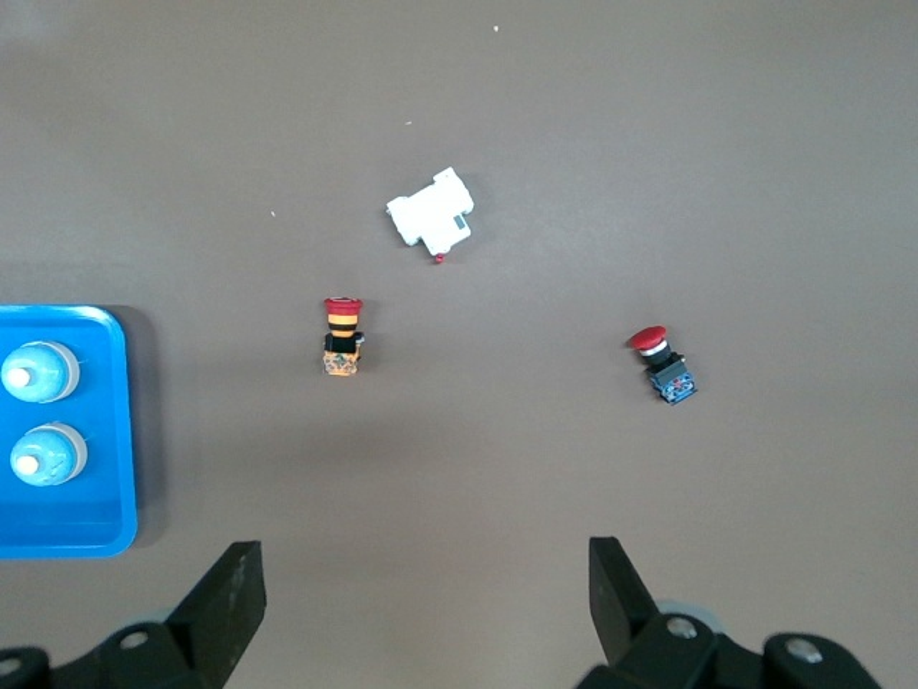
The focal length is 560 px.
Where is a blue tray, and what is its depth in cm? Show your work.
Position in the image: (81, 517)
Opposite edges: (68, 306), (68, 557)
Size in the image = 557 − 306 = 251 px
Physical size ≈ 26.3 cm
Depth = focal length × physical size / size in the image = 560 × 26.3 / 251 = 58.7 cm
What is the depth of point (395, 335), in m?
0.587
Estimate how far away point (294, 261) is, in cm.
57.5
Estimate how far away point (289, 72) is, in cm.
55.3
